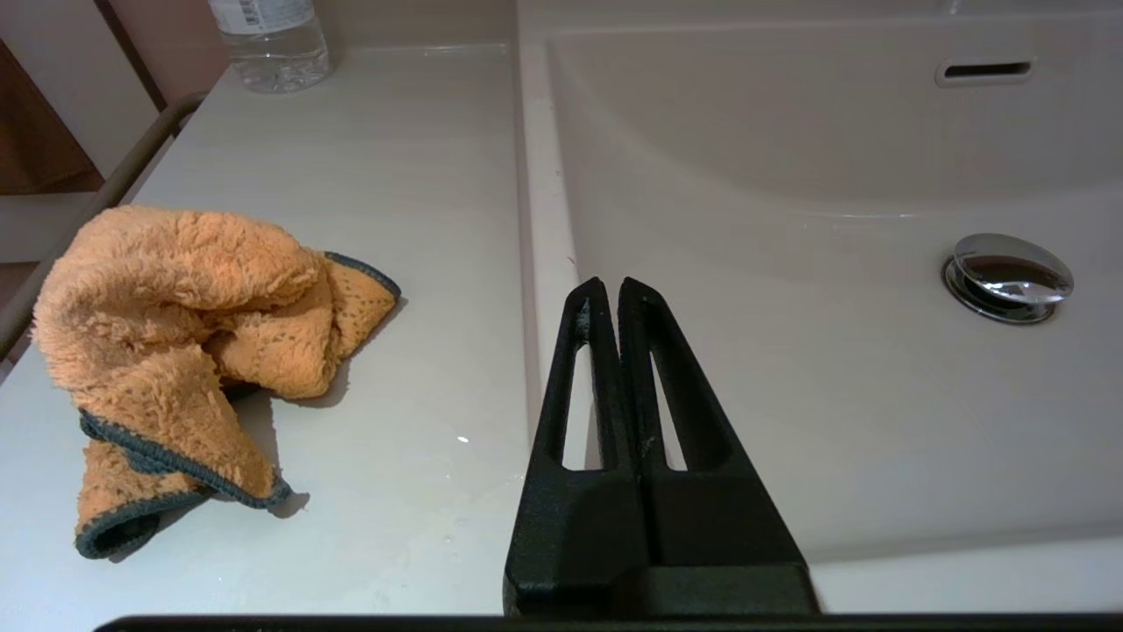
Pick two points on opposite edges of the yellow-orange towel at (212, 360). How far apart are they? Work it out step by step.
True span ~ 11.3 cm
Edge pixels: (66, 391), (377, 327)
Span in the image = sqrt((377 - 66)**2 + (391 - 327)**2) = 318 px
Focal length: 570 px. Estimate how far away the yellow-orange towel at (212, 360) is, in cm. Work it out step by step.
Depth = focal length * true span / span in the image = 570 * 11.3 / 318 = 20.3 cm
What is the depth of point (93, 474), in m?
0.196
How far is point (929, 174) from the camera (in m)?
0.394
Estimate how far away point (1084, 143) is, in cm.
38.6
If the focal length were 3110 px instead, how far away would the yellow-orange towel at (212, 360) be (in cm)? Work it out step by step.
Depth = focal length * true span / span in the image = 3110 * 11.3 / 318 = 110.5 cm
